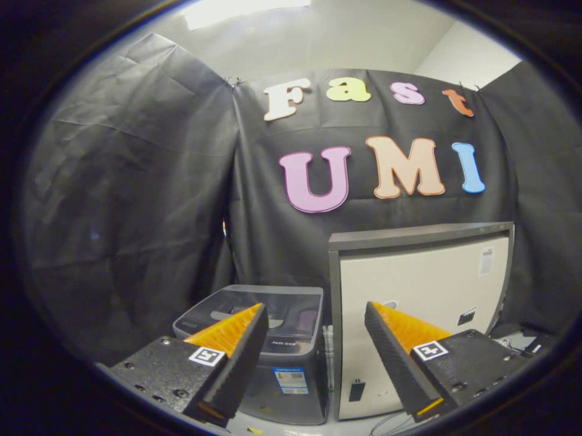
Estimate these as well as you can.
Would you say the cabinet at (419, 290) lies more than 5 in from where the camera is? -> yep
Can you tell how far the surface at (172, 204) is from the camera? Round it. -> 23 in
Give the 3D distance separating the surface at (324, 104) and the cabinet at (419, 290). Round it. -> 39 in
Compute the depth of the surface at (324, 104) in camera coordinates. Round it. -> 33 in
